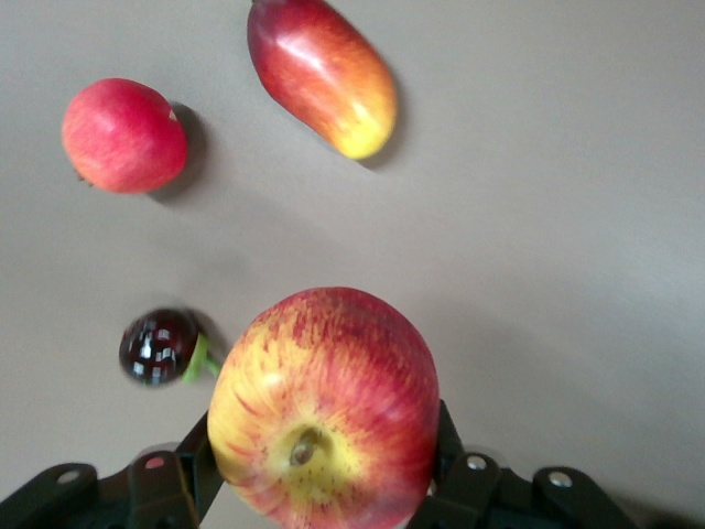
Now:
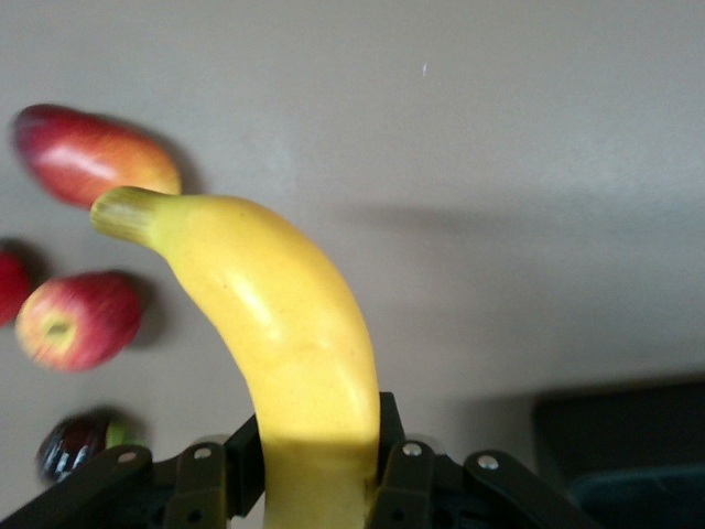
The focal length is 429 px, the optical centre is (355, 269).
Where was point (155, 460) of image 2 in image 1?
on the gripper
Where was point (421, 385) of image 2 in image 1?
[536, 441]
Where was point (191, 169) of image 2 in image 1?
[403, 114]
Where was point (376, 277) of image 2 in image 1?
[546, 309]
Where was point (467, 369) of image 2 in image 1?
[595, 448]
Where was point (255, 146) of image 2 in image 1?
[484, 118]
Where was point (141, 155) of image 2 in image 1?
[377, 78]
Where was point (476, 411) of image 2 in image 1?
hidden
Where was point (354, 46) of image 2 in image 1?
[650, 55]
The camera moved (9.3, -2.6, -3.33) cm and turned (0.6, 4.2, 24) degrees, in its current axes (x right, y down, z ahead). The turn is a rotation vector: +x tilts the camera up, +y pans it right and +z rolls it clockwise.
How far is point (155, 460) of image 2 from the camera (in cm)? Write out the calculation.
Same point in image 1: it moves with the camera, so can't triangulate
Depth by eye ≈ 10.9 cm
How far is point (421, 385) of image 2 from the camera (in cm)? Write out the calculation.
Same point in image 1: (536, 441)
Lens distortion: small
With the camera's turn undone = (536, 441) rotated by (-0.6, -4.2, -24) degrees = (554, 361)
Disparity in x = 554 - 421 = 133 px
Pixels from centre = 554 - 355 = 199 px
Depth = (focal length * move right - pixels from centre * move ahead) / disparity = (429 * 9.3 - 199 * (-3.33)) / 133 = (3989.7 - (-662.67)) / 133 = 4652.37 / 133 = 35.0 cm
